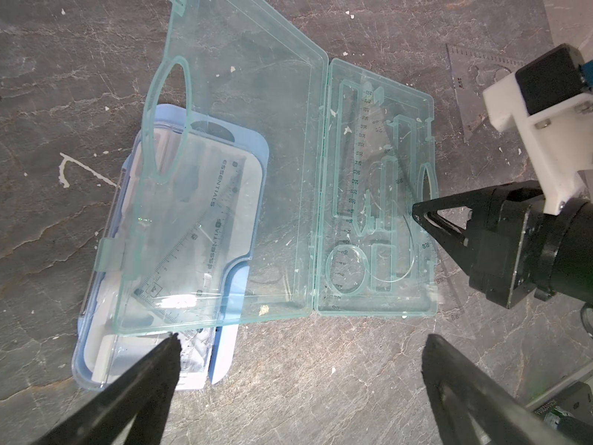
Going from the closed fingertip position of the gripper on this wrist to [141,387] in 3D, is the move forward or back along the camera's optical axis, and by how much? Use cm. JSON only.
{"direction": "back", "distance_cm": 2.1}

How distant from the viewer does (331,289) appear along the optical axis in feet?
0.832

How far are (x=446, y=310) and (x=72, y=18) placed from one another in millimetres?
456

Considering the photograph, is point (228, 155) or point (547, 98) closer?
point (547, 98)

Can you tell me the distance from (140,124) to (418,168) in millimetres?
303

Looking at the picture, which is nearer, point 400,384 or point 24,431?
point 24,431

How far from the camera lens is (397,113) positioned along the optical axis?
1.004 feet

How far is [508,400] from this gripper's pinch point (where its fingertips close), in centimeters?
6.1

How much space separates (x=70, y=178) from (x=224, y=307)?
0.149 meters

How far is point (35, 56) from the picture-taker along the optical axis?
0.191 meters

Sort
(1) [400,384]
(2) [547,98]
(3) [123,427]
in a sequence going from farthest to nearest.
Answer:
1. (1) [400,384]
2. (2) [547,98]
3. (3) [123,427]

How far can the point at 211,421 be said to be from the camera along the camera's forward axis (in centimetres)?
20.8

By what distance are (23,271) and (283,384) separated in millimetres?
213

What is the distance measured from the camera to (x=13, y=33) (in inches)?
7.41

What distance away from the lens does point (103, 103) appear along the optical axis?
0.203 m

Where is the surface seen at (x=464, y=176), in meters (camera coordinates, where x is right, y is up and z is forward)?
(0.232, 0.060, 0.336)

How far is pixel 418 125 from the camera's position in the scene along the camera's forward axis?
0.316m

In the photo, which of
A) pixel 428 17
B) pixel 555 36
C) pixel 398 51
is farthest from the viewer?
pixel 555 36

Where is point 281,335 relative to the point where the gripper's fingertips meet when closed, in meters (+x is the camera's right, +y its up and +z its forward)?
(-0.016, -0.049, 0.136)

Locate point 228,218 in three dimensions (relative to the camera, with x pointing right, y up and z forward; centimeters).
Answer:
(-5.6, 0.4, 20.7)

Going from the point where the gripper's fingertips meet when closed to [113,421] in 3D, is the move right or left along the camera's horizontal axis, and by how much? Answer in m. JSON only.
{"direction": "left", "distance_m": 0.049}

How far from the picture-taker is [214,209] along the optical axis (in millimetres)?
204

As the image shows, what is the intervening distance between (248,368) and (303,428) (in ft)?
0.243

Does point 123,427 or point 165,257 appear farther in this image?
point 165,257

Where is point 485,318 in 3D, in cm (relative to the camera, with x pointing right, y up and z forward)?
(24.4, -11.5, 32.0)

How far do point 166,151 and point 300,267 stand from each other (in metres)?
0.149

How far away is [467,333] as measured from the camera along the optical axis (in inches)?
12.12
